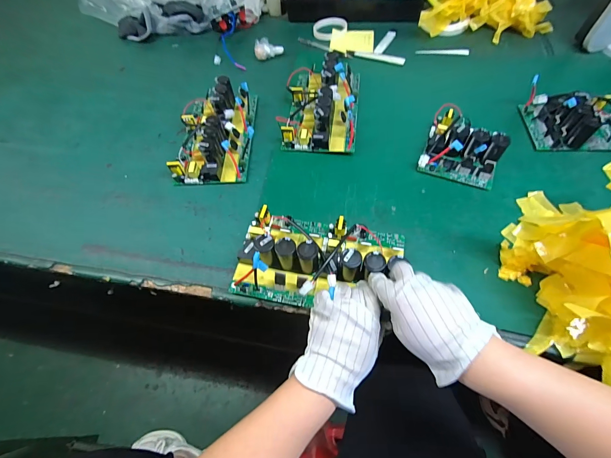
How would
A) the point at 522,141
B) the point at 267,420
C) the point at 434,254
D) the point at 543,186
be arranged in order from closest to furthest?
the point at 267,420, the point at 434,254, the point at 543,186, the point at 522,141

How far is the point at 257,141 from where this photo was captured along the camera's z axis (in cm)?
60.0

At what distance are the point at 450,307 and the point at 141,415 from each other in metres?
1.15

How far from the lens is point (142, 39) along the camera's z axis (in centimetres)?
81.6

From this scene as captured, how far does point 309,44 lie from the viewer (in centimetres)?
75.9

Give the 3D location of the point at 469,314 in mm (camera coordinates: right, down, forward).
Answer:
(168, 88, 306)

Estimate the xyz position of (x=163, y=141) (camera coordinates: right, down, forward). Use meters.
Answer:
(-0.291, -0.179, 0.614)

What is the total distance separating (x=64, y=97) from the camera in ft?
2.40

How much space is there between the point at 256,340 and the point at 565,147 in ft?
3.25

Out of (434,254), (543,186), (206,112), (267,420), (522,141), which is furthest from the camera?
(206,112)

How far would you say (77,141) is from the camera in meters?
0.64

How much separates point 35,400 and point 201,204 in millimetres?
1174

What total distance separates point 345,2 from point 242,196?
2.150ft

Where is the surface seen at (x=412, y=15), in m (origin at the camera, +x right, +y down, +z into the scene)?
(0.284, -0.564, 0.793)

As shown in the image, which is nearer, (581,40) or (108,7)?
(581,40)

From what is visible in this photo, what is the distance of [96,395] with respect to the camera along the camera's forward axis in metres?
1.07

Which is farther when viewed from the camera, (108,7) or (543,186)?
(108,7)

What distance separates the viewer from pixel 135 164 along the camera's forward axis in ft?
1.94

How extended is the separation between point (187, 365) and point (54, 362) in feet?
1.66

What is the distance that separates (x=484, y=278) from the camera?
1.413 feet

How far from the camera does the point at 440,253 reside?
0.46 m

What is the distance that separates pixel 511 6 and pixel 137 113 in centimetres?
88.7

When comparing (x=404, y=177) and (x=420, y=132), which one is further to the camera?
(x=420, y=132)
